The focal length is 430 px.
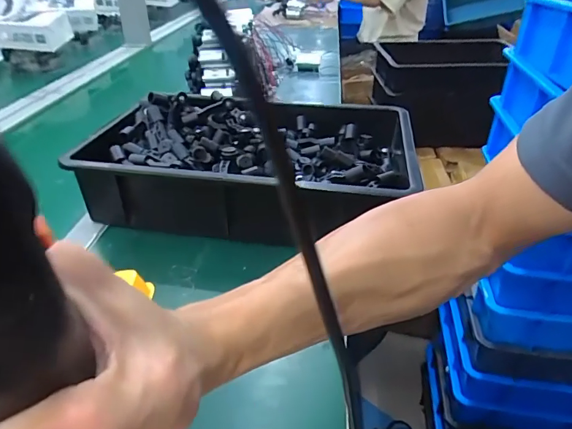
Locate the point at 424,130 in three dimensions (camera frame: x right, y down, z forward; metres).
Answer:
(0.448, -0.273, 1.397)

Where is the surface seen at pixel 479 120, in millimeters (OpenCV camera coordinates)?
(636, -309, 1424)

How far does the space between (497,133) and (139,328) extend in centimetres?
72.2

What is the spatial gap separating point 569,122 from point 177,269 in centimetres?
37.7

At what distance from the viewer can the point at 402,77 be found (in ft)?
3.917

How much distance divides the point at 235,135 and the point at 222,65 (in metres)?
0.287

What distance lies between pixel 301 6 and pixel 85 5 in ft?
3.064

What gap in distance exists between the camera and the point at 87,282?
14.0cm

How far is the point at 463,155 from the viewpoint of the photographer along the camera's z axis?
4.229 ft

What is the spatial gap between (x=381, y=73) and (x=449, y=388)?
0.891m

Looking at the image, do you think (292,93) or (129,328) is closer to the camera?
(129,328)

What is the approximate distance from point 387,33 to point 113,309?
2.260m

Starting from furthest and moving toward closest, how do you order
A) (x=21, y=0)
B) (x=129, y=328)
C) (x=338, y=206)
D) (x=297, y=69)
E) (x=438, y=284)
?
(x=21, y=0) → (x=297, y=69) → (x=338, y=206) → (x=438, y=284) → (x=129, y=328)

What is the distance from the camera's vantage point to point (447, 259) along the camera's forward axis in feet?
0.900

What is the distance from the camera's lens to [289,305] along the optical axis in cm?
20.8

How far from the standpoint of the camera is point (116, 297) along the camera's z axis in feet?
0.474

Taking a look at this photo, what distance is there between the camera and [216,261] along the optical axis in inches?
18.58

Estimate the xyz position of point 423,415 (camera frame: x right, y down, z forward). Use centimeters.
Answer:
(36.3, 52.9, 113.6)

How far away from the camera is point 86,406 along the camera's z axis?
104mm

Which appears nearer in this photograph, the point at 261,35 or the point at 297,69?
the point at 261,35

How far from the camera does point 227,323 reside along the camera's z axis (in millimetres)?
190

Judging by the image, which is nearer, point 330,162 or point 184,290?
point 184,290

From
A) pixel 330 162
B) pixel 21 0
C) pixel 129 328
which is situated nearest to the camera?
pixel 129 328
